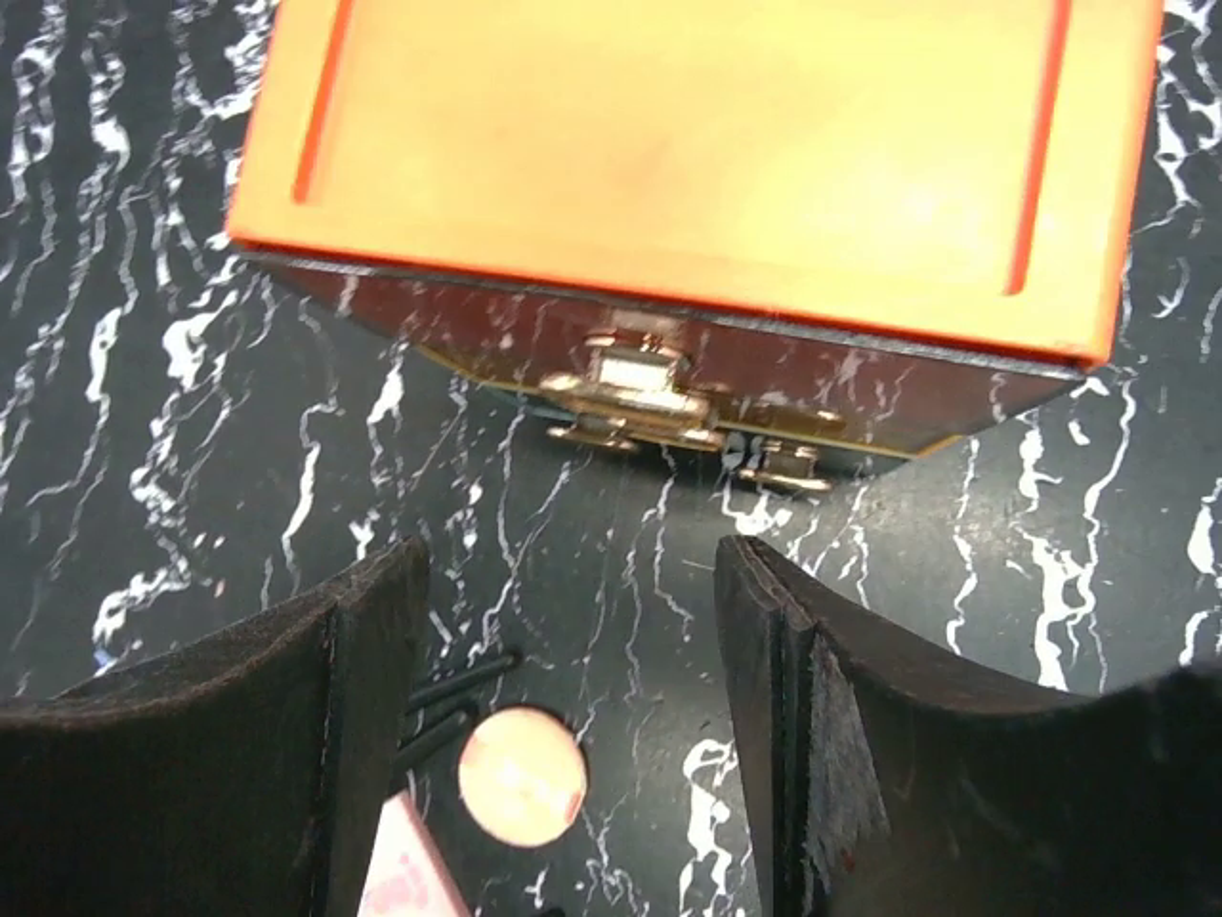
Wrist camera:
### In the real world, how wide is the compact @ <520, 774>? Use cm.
~6.0 cm

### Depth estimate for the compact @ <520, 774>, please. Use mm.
~337 mm

